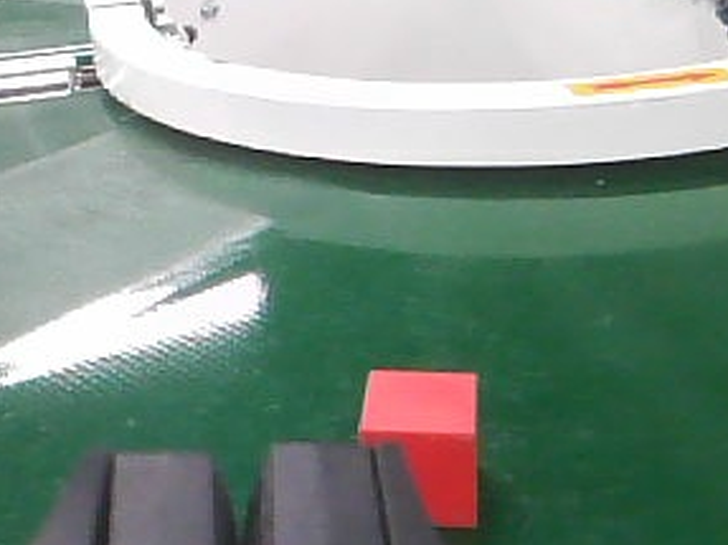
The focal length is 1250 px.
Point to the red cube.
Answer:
(422, 442)

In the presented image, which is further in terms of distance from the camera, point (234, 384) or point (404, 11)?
point (404, 11)

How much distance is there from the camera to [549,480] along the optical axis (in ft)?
1.344

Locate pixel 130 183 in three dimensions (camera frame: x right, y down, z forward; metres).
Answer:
(-0.125, -0.047, 0.659)

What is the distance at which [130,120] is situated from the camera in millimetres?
753

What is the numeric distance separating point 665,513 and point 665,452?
3.4cm

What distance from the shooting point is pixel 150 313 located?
52.2 cm

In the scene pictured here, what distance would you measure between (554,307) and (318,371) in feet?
0.338

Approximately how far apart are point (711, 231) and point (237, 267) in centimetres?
21.0

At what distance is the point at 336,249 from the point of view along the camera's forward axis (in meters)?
0.573

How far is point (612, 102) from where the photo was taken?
2.040 feet

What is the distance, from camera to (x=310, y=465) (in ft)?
0.365

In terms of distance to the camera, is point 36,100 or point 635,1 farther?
point 635,1

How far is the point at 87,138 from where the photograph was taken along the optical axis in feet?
2.391

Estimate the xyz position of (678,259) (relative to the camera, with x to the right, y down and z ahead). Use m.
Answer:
(0.132, -0.006, 0.547)

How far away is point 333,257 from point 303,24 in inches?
25.74

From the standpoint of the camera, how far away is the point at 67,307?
53.1 cm

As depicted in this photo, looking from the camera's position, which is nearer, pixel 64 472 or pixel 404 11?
pixel 64 472
